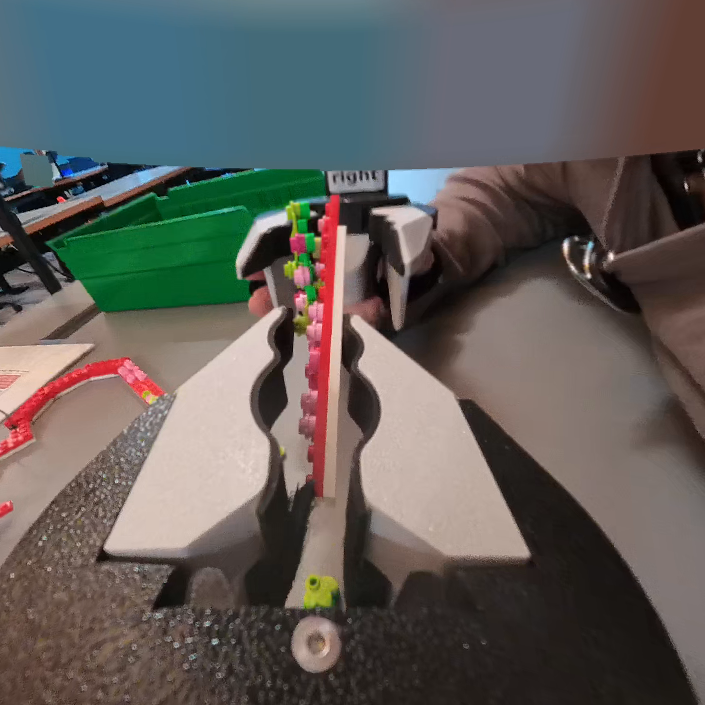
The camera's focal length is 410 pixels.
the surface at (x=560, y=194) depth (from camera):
336 mm
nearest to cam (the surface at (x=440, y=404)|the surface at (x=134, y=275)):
The surface at (x=440, y=404)
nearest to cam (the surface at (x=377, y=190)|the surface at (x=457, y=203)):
The surface at (x=377, y=190)
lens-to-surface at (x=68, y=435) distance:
304 mm
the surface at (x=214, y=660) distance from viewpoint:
46 mm
